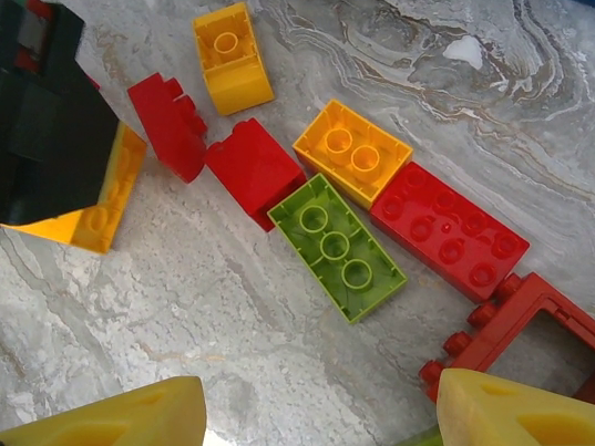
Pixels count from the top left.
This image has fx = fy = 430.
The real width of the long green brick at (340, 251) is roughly 30 mm.
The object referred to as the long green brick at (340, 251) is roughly 63 mm long.
